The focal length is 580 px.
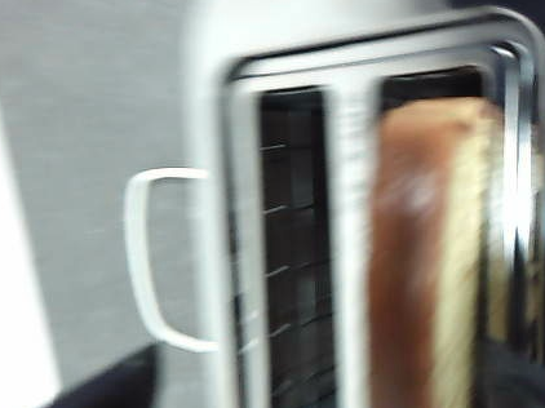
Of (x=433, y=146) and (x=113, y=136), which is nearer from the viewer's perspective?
(x=433, y=146)

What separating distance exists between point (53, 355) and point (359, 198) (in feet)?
1.97

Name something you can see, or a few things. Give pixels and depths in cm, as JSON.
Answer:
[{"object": "slice", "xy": [428, 293], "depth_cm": 13.7}]

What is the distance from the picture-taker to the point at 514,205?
161 millimetres

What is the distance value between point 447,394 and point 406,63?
3.92 inches

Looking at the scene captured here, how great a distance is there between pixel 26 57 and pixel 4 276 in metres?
0.24

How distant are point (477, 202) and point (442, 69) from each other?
4.5 cm

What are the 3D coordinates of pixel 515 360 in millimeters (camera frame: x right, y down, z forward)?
(48, 31, 110)

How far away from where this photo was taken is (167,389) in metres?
0.58

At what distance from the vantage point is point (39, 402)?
2.210ft

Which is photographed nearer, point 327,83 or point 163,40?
point 327,83

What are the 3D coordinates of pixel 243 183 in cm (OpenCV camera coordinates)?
(-1.1, -0.8, 23.3)

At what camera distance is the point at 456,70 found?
17.3cm

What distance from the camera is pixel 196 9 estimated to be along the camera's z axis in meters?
0.49

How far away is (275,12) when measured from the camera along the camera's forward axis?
0.21 m

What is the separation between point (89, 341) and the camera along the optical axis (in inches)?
25.68

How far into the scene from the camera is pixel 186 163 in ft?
1.70

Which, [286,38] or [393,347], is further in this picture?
[286,38]
